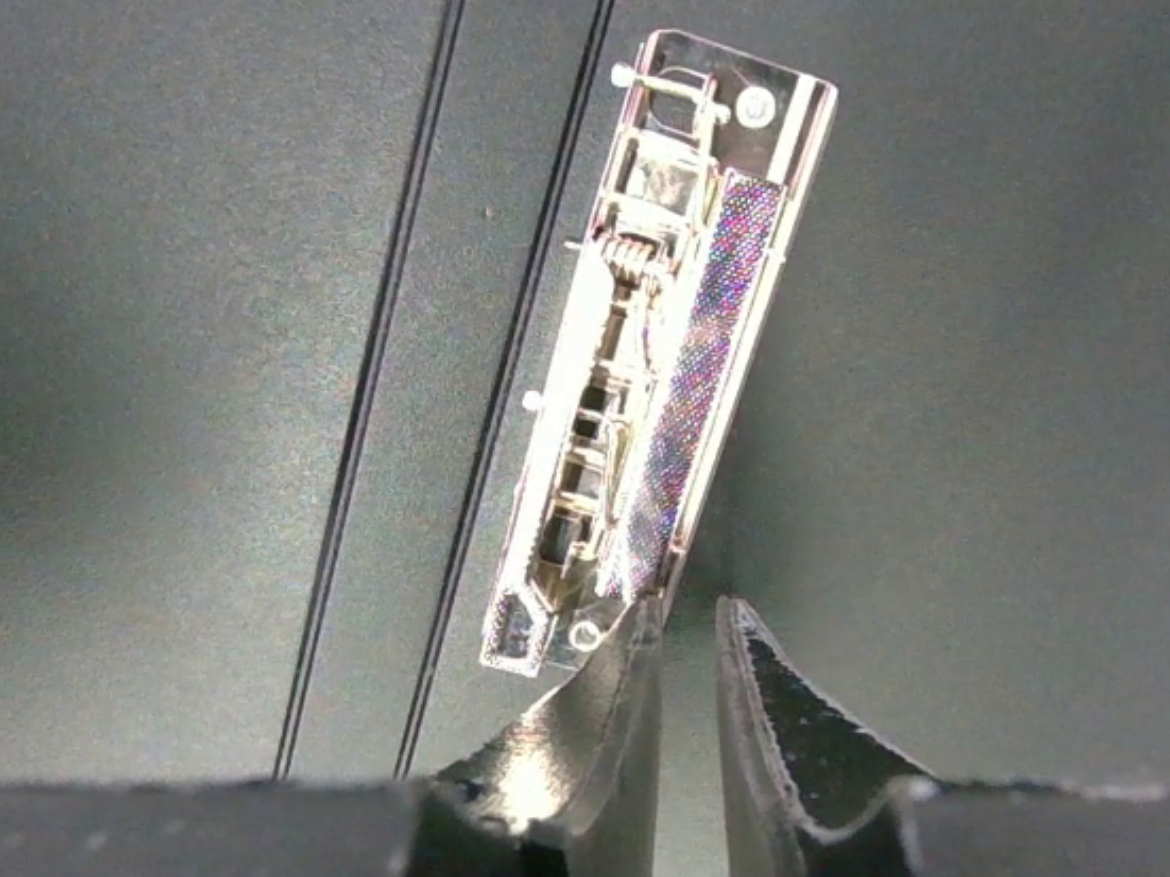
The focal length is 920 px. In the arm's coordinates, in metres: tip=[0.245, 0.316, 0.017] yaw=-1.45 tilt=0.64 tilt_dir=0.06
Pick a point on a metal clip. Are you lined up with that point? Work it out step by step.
Metal clip: at (729, 115)
Where the gripper would land if lowered vertically: (687, 601)
Gap right in the picture: about 0.006 m
Gap up in the picture: about 0.078 m
Picture right, in the arm's axes = (cos(yaw), sin(yaw)) = (cos(-1.45), sin(-1.45)) = (0.121, -0.993)
Picture up, in the arm's axes = (-sin(yaw), cos(yaw)) = (0.993, 0.121)
Move = gap right * picture right + gap up * picture up = 0.006 * (0.121, -0.993) + 0.078 * (0.993, 0.121) = (0.078, 0.003) m
New position = tip + move = (0.245, 0.316) + (0.078, 0.003) = (0.323, 0.319) m
Distance to move = sqrt(0.078^2 + 0.003^2) = 0.078 m
Lined up (within 0.02 m)? 0.078 >= 0.02, so no
